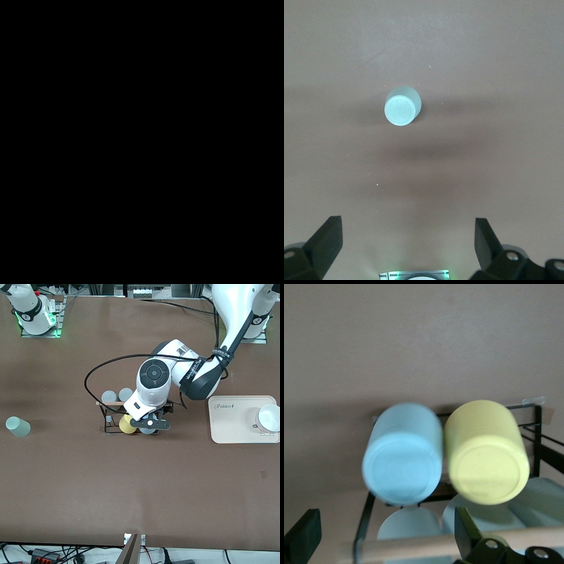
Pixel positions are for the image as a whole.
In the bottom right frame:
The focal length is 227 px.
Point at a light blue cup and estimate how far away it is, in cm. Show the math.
Location: (401, 456)
Endpoints: (364, 454), (442, 454)
Span in pixels = 442 - 364 = 78 px
True span: about 5.8 cm
Depth = focal length * true span / span in pixels = 227 * 5.8 / 78 = 16.9 cm
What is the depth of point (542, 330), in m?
0.29
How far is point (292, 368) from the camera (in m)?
0.30
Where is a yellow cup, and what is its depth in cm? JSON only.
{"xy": [486, 454], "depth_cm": 15.9}
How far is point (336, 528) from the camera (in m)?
0.36
